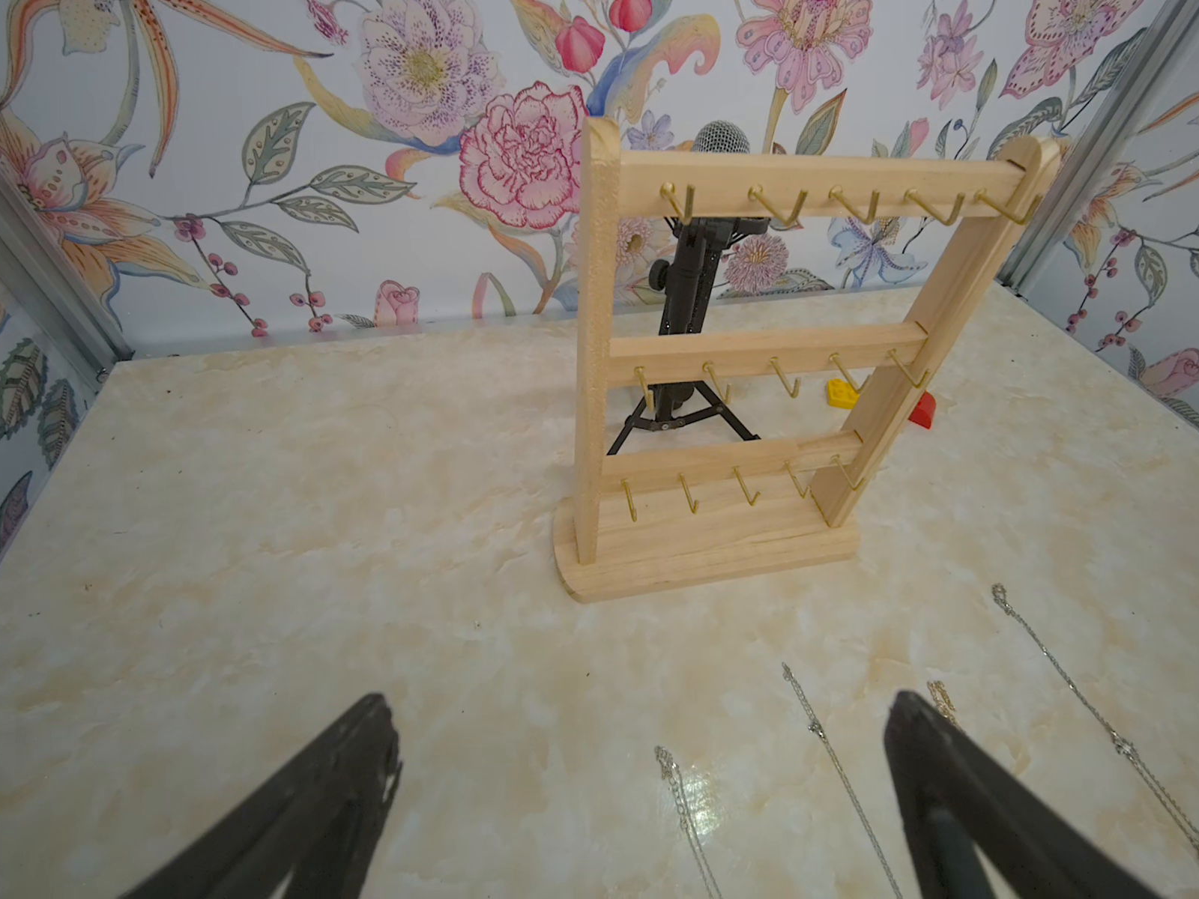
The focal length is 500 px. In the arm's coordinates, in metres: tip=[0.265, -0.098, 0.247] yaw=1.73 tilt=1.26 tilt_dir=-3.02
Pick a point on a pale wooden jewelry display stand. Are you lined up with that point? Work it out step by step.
Pale wooden jewelry display stand: pixel (627, 551)
Spot straight below the gripper: (598, 888)
Offset right in the picture: about 0.010 m
Offset up in the picture: about 0.185 m
Picture right, in the arm's axes = (cos(yaw), sin(yaw)) = (cos(1.73), sin(1.73)) = (-0.159, 0.987)
Picture up, in the arm's axes = (-sin(yaw), cos(yaw)) = (-0.987, -0.159)
Move = offset right * picture right + offset up * picture up = 0.010 * (-0.159, 0.987) + 0.185 * (-0.987, -0.159) = (-0.184, -0.020) m
New position = tip + move = (0.265, -0.098) + (-0.184, -0.020) = (0.081, -0.118) m
Distance to move = sqrt((-0.184)^2 + (-0.020)^2) = 0.185 m
Lined up (within 0.02 m)? 0.185 >= 0.02, so no
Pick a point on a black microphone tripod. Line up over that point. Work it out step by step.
Black microphone tripod: pixel (686, 276)
Spot straight below the gripper: (598, 888)
Offset right in the picture: about 0.040 m
Offset up in the picture: about 0.306 m
Picture right, in the arm's axes = (cos(yaw), sin(yaw)) = (cos(1.73), sin(1.73)) = (-0.159, 0.987)
Picture up, in the arm's axes = (-sin(yaw), cos(yaw)) = (-0.987, -0.159)
Move = offset right * picture right + offset up * picture up = 0.040 * (-0.159, 0.987) + 0.306 * (-0.987, -0.159) = (-0.308, -0.009) m
New position = tip + move = (0.265, -0.098) + (-0.308, -0.009) = (-0.043, -0.107) m
Distance to move = sqrt((-0.308)^2 + (-0.009)^2) = 0.308 m
Already lined up (within 0.02 m)? 0.308 >= 0.02, so no
